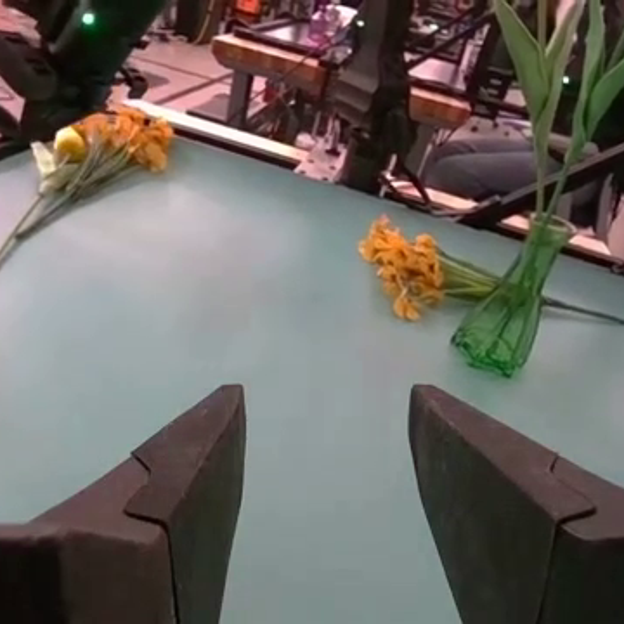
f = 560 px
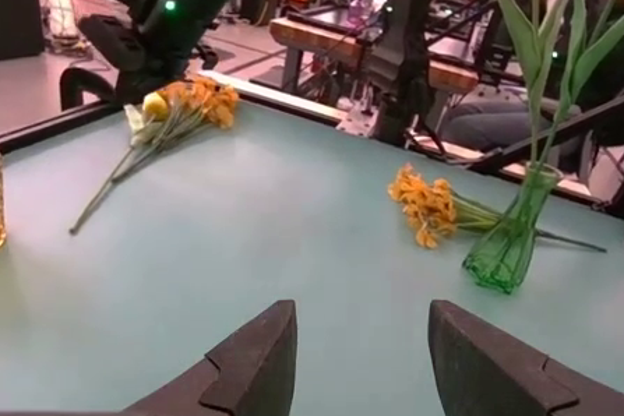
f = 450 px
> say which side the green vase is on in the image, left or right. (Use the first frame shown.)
right
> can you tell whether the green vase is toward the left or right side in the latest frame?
right
